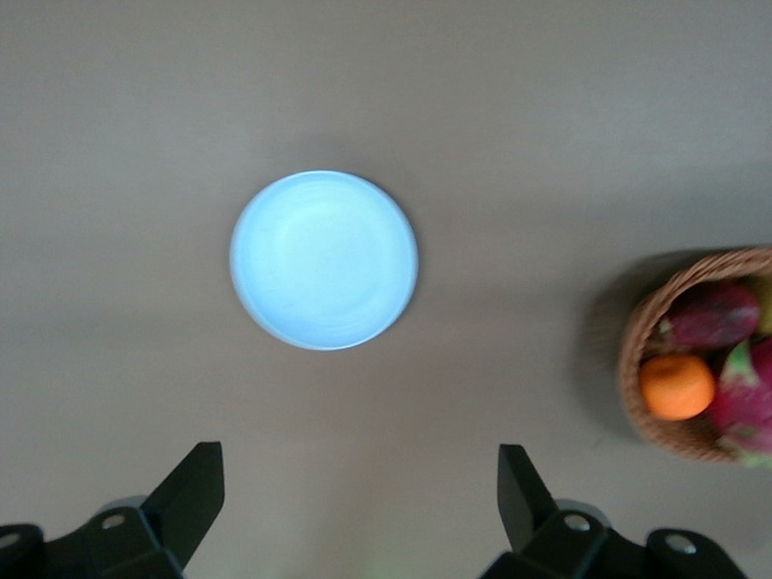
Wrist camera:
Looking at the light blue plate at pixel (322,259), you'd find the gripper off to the right in this shot.
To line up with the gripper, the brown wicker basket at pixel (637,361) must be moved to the left in this image.
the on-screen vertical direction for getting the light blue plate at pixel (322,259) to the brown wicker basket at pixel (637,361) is down
